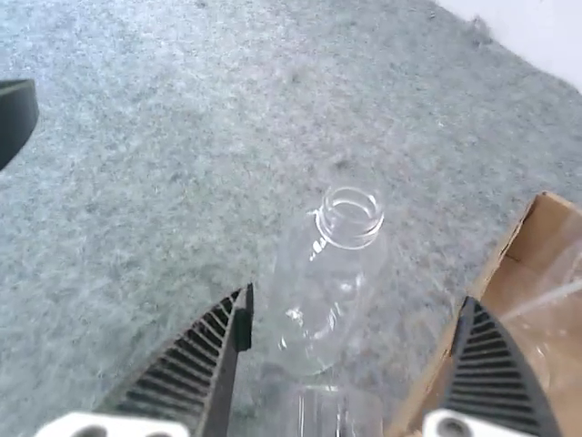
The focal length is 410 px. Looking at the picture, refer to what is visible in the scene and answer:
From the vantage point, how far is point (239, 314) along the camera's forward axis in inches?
4.65

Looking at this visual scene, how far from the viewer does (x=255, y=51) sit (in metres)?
0.351

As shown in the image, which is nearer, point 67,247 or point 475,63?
point 67,247

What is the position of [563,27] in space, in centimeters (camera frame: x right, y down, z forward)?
(23.7, -17.2, 36.7)

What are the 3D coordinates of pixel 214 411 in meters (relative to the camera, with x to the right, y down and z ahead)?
(-0.018, 0.042, 0.089)

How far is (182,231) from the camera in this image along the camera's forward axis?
246 millimetres

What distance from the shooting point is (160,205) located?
255 millimetres

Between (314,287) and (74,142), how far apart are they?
187 millimetres

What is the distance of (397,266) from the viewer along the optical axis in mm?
241

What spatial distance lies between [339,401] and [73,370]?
129 millimetres

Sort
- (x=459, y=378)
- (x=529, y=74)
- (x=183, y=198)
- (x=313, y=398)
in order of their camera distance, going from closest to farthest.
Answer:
(x=459, y=378)
(x=313, y=398)
(x=183, y=198)
(x=529, y=74)

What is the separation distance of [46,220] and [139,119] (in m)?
0.093

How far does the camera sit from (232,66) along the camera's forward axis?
0.336 meters

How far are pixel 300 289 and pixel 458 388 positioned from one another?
0.475 ft

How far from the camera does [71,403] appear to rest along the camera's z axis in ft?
0.620

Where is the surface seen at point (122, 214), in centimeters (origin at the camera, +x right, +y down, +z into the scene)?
(-10.7, -0.3, 24.9)

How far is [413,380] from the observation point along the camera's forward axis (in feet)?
0.673

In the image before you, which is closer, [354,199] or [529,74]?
[354,199]

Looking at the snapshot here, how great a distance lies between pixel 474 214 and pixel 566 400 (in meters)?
0.114

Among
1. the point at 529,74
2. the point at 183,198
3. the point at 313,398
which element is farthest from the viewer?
the point at 529,74

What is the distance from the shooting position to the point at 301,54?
35.6 cm

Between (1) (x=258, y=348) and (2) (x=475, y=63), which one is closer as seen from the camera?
(1) (x=258, y=348)

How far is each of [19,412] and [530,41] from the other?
46.8cm
